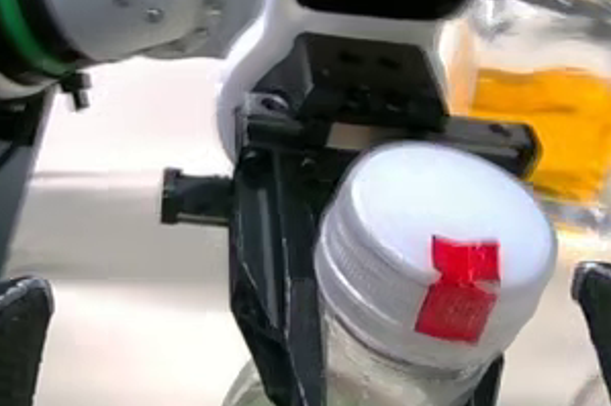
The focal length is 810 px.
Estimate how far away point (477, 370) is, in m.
0.137
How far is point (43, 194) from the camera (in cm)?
42.4
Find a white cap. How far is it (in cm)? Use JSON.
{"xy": [436, 247], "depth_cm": 11.5}
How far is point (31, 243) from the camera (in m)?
0.395
